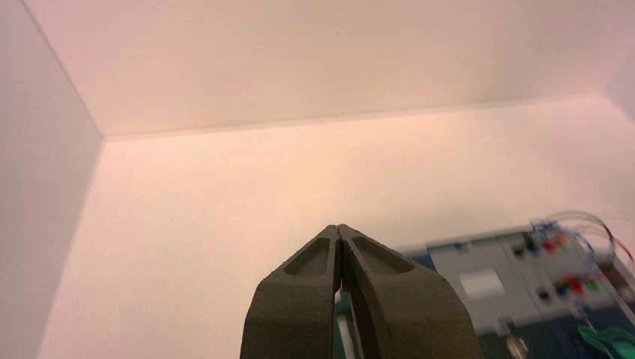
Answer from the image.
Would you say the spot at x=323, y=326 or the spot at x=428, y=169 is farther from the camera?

spot at x=428, y=169

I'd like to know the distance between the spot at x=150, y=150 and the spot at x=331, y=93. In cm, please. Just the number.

36.6

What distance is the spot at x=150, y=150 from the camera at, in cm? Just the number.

62.7

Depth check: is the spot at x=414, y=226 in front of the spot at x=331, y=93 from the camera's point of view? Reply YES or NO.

YES

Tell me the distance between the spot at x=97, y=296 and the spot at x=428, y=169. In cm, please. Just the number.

57.4

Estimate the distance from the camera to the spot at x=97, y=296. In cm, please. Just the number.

44.9

